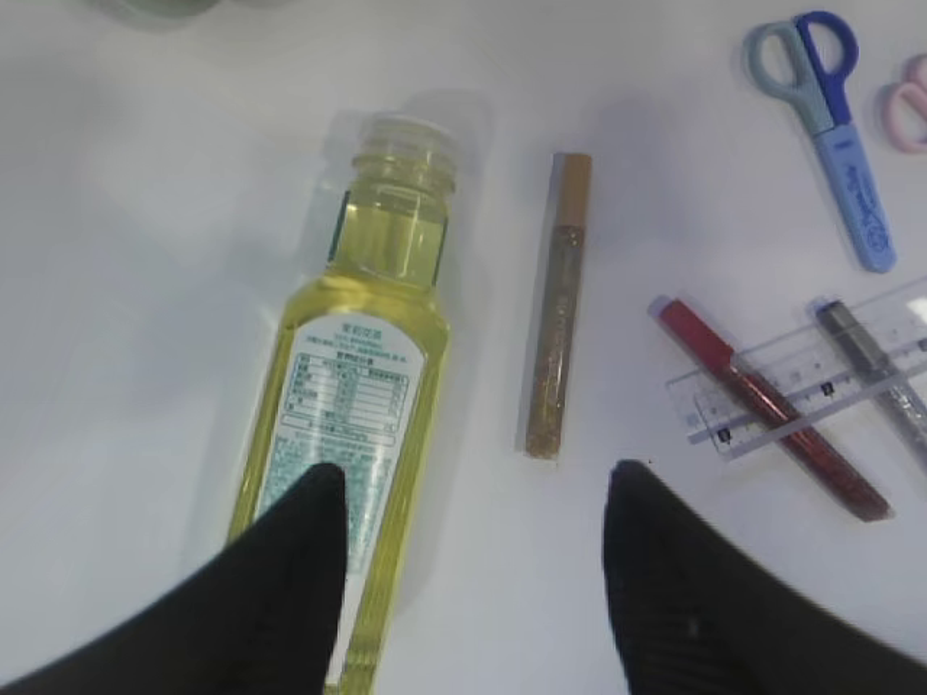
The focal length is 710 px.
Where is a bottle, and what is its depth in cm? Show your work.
Pixel: (362, 339)
Opposite edges: (267, 383), (431, 419)
Apparent size = sqrt((431 - 267)^2 + (419 - 383)^2) = 168 px
Actual size: about 5.6 cm
Depth = focal length * actual size / apparent size = 710 * 5.6 / 168 = 23.7 cm
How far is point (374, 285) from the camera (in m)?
0.246
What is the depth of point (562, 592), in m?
0.300
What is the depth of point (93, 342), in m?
0.286
